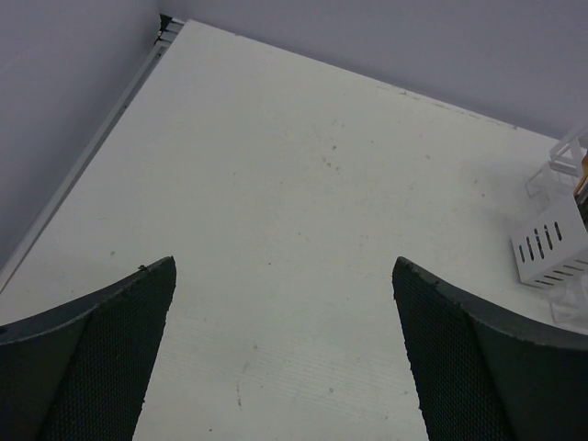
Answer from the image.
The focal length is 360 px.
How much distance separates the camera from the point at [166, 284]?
14.1 centimeters.
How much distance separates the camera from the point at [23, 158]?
40.6 centimeters.
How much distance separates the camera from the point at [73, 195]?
42.8 centimeters.
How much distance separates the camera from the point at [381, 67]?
66.8 centimeters.
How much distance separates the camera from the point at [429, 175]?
57.6 centimeters.
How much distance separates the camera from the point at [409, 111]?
64.7 centimeters.
